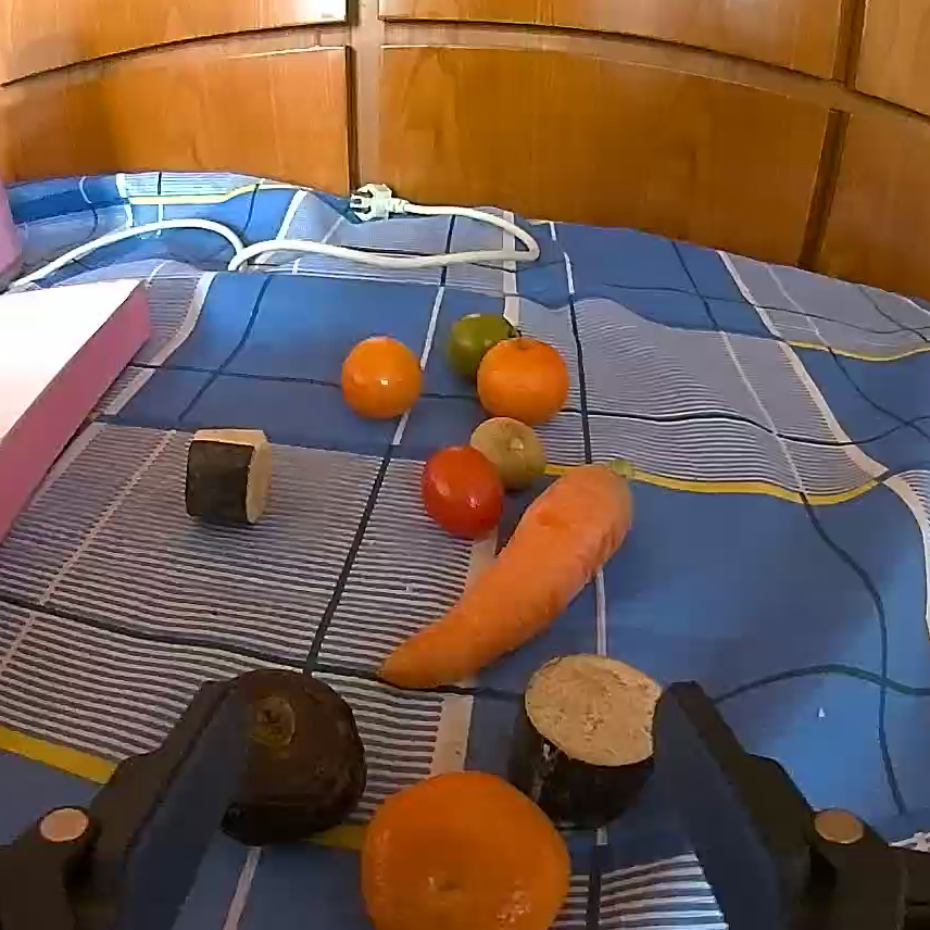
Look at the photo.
For the carrot at (580, 519), the width is 0.024 m.
The camera depth at the orange at (465, 868) is 0.107 m.
In the real scene, the orange at (465, 868) and the carrot at (580, 519) are separated by 0.115 m, point to point.
